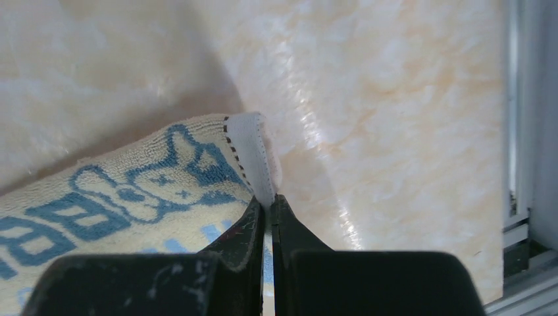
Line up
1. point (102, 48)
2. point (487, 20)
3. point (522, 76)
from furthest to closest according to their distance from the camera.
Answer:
point (522, 76)
point (487, 20)
point (102, 48)

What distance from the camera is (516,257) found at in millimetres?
283

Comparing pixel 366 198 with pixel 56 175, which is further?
pixel 366 198

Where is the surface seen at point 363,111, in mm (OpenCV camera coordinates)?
(54, -31, 183)

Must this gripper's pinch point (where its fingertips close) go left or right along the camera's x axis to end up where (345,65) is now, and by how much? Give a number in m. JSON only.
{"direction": "right", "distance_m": 0.043}

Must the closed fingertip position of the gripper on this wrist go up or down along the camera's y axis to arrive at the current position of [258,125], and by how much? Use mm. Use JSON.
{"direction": "up", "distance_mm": 37}

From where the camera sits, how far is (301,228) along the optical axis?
0.096 m

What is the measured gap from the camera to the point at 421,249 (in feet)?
0.818

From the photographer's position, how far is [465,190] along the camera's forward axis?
22.9 centimetres

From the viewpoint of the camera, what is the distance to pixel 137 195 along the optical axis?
0.164 metres

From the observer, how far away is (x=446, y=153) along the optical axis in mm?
210

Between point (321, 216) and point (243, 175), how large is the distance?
0.084 metres

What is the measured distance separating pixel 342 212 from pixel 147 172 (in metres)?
0.137

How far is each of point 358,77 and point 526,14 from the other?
111mm

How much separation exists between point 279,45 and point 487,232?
253mm

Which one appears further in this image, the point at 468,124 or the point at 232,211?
the point at 468,124

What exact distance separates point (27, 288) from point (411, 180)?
0.273 meters

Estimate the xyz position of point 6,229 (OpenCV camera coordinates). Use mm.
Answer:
(-158, 40, 163)

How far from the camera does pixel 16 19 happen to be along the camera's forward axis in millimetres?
130

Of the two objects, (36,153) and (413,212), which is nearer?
(36,153)

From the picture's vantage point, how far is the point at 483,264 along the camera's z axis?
0.278 meters

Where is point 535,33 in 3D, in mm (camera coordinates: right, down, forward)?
(163, -80, 179)

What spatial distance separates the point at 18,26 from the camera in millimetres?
131

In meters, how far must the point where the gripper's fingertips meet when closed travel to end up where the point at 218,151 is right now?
0.038

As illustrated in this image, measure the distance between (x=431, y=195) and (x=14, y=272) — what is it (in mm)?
293

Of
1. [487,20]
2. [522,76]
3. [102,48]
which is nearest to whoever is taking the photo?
[102,48]

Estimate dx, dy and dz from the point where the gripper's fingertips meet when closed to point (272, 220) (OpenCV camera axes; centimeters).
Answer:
(0.1, 0.2, -4.2)
